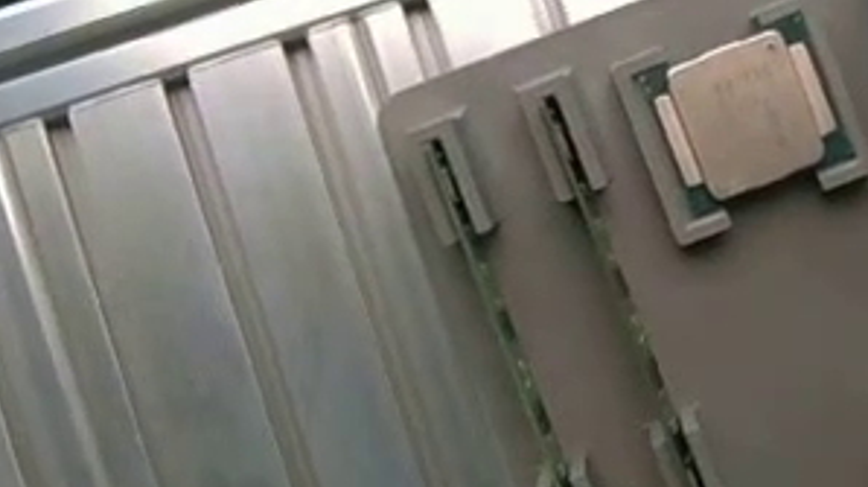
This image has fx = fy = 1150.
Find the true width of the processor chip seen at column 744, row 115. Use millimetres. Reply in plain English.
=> Approximately 49 mm.
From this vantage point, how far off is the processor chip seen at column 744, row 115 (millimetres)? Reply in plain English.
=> About 346 mm from the camera.
